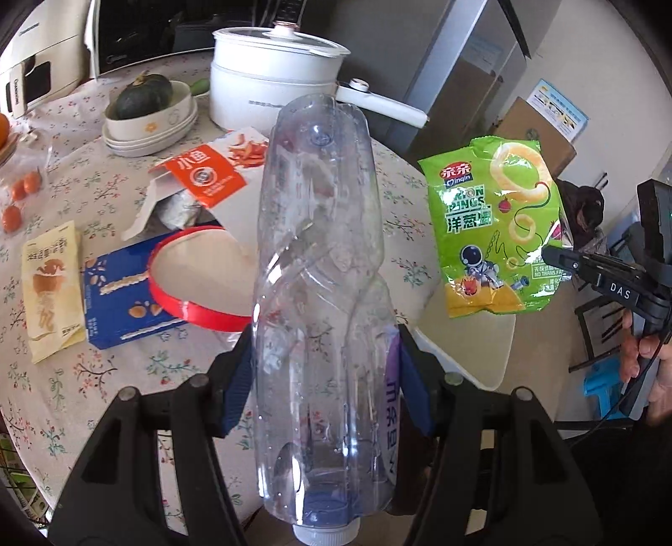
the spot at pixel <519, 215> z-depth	18.4 cm.
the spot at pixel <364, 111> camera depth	60.2 cm.
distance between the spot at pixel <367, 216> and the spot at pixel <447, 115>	68.0 cm.
